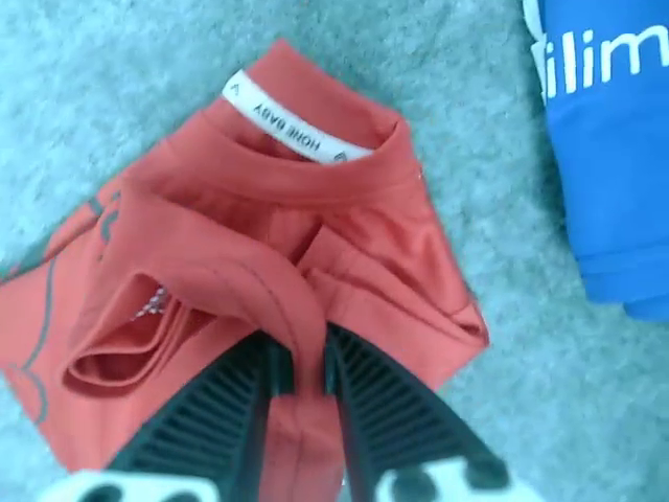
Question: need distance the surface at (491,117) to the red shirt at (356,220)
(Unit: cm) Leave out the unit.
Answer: 7.3

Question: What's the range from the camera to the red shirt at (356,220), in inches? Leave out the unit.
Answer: 6.6

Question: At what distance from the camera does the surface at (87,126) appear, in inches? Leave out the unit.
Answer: 7.5

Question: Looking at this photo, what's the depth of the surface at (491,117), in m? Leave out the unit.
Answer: 0.190

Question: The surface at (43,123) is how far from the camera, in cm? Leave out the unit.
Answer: 18.9

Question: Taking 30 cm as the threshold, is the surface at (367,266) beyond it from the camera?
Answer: No

